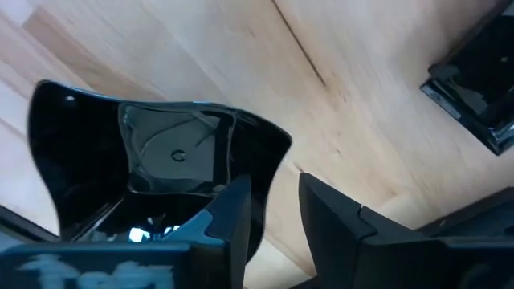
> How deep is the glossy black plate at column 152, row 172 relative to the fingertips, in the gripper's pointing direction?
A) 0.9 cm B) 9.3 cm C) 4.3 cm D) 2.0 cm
A
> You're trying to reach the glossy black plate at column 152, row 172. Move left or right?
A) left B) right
A
